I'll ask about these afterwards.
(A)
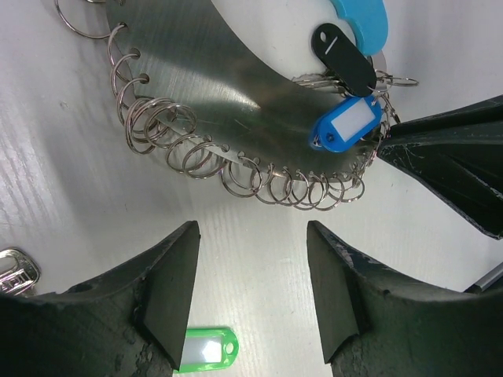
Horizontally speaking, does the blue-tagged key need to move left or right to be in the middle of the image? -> left
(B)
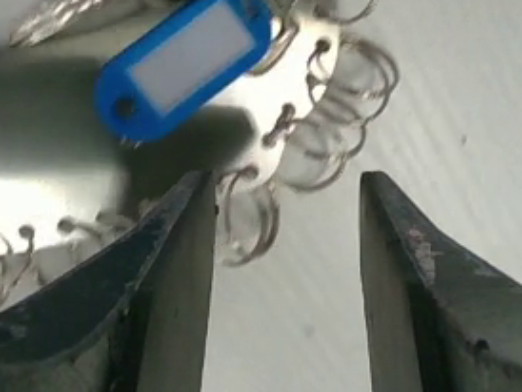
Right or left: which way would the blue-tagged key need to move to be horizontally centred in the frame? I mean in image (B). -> right
